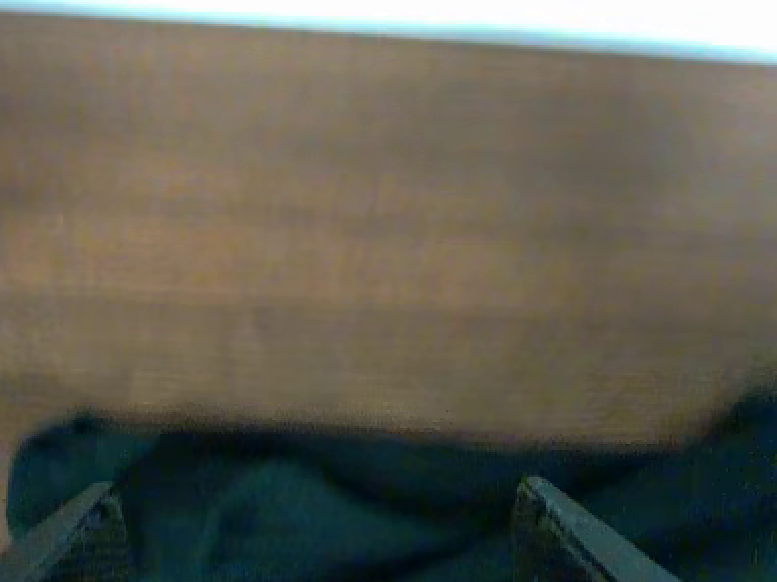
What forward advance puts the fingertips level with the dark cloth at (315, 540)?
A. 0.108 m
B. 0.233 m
A. 0.108 m
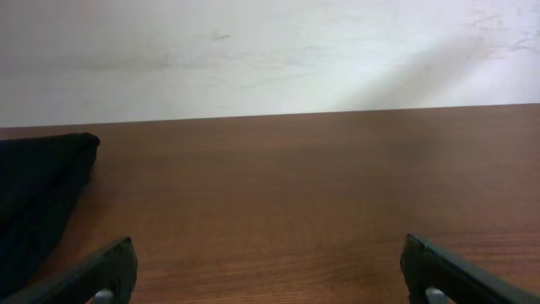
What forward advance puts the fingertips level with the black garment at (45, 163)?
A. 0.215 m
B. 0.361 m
A. 0.215 m
